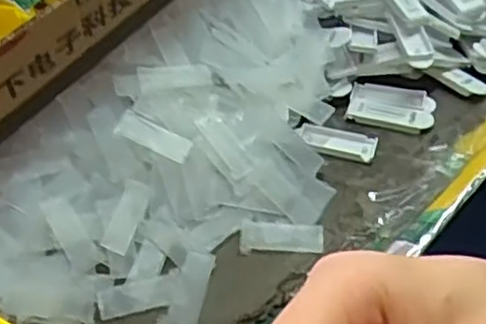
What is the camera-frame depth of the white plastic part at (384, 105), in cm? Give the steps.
Opposite edges: (347, 105), (434, 117)
Physical span across the line of sight ≈ 6.1 cm
Apparent span = √((434 − 347)² + (117 − 105)²) = 88 px
Focal length ≈ 680 px
Distance from the camera = focal length × physical span / apparent span = 680 × 6.1 / 88 = 47.1 cm
